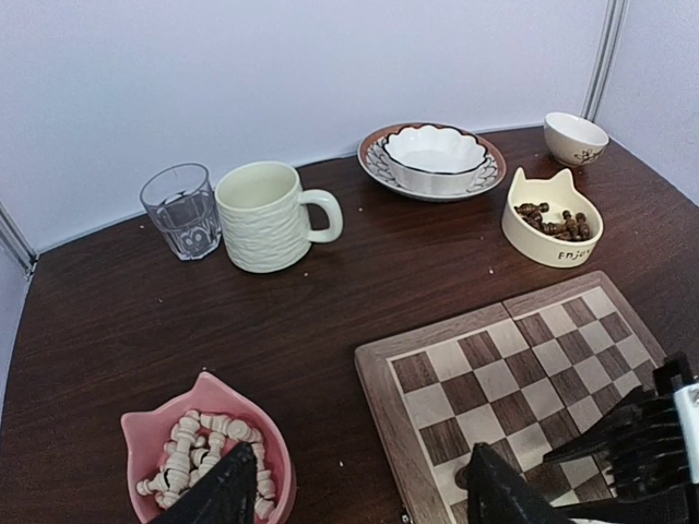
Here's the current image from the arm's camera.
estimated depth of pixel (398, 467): 231 mm
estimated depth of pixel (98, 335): 336 mm
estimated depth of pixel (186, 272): 397 mm
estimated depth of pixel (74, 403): 279 mm
